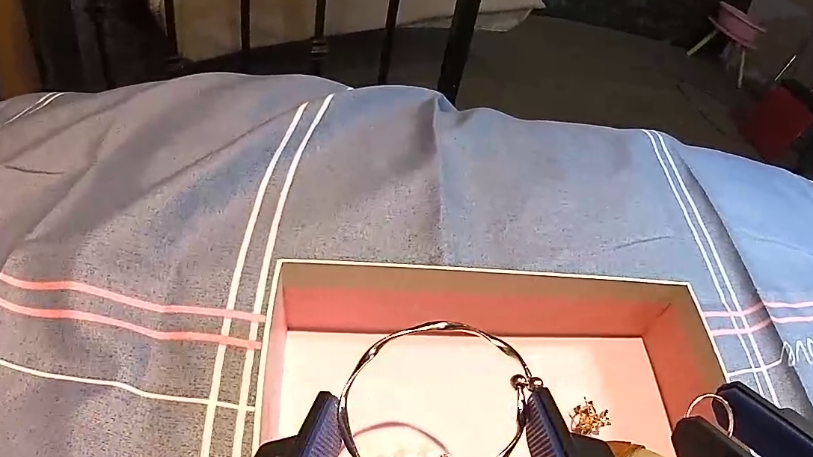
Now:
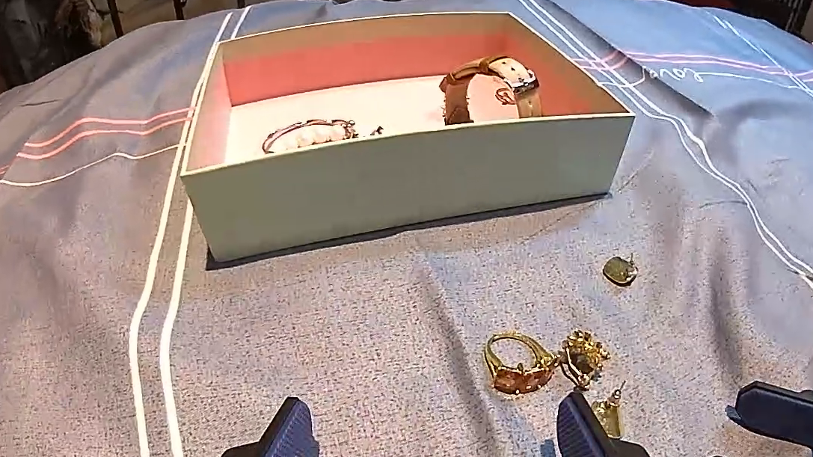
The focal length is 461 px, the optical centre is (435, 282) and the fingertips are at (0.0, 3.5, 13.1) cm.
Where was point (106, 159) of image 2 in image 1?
[102, 386]
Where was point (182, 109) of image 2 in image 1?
[216, 310]
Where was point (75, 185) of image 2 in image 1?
[64, 418]
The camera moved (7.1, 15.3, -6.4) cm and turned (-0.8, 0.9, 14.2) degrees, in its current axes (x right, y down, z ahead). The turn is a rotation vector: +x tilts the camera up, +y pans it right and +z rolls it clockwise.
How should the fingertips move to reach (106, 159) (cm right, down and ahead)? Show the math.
Match in image 1: (102, 386)
Lens distortion: too large to triangulate
Depth ≈ 22.5 cm
Right of the camera ≈ -20.5 cm
Down from the camera ≈ -7.6 cm
From the fingertips = (right, down, depth) - fingertips = (-20.5, -7.6, 22.5) - (0.0, 3.5, 13.1) = (-20.5, -11.1, 9.4) cm
Would closing now pinch that exact spot? no
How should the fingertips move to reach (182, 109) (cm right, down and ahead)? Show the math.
Match in image 1: (216, 310)
Lens distortion: too large to triangulate
Depth ≈ 26.5 cm
Right of the camera ≈ -17.3 cm
Down from the camera ≈ -11.8 cm
From the fingertips = (right, down, depth) - fingertips = (-17.3, -11.8, 26.5) - (0.0, 3.5, 13.1) = (-17.3, -15.3, 13.4) cm
Would closing now pinch that exact spot? no
